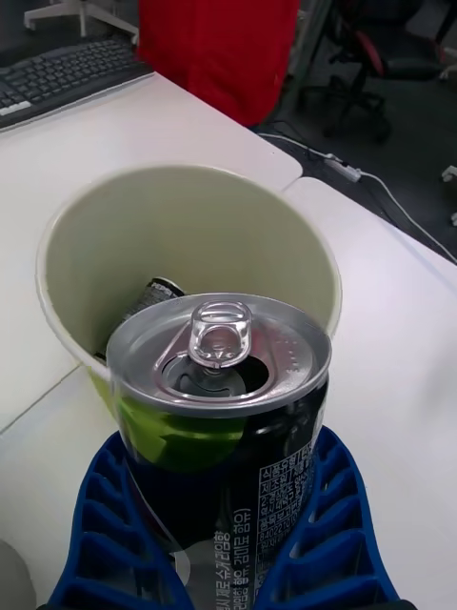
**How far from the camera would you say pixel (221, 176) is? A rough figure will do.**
32 centimetres

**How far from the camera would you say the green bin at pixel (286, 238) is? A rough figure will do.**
32 centimetres

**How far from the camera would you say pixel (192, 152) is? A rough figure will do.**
69 centimetres

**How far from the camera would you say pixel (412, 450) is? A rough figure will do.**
45 centimetres

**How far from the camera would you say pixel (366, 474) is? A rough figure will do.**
43 centimetres

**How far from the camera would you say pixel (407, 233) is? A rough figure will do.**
198 centimetres

